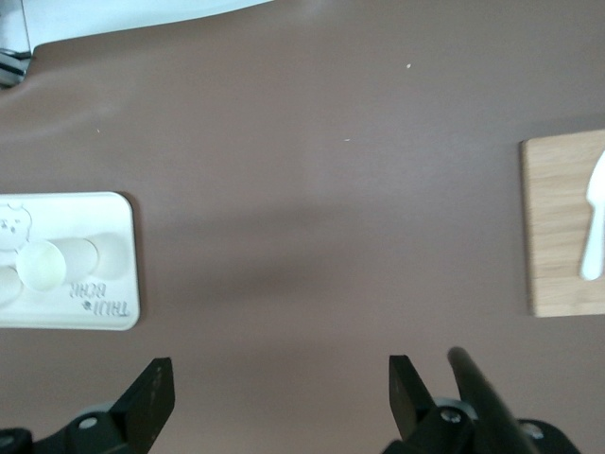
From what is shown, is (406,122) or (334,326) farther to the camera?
(334,326)

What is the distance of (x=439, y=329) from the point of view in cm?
52.2

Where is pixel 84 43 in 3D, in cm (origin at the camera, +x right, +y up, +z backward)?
(-33.4, 28.1, -54.9)

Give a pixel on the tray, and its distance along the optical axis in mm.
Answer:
(113, 323), 588 mm

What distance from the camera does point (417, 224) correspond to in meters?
0.512

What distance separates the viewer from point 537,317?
50.1 cm

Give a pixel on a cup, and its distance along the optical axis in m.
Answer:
(43, 265), 0.513 m

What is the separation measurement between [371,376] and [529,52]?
1.619ft

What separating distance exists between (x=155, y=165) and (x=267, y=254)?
0.714 ft

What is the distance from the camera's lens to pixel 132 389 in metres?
0.123

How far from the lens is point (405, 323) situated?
1.731 feet

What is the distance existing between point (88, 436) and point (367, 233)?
0.453 metres

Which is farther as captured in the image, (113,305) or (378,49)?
(113,305)

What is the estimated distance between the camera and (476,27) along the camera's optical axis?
0.474 metres

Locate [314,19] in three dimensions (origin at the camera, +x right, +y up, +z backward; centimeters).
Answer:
(1.3, 28.8, -50.1)

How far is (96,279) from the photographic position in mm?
585

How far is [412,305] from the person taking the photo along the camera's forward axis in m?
0.524

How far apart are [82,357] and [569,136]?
0.800 meters
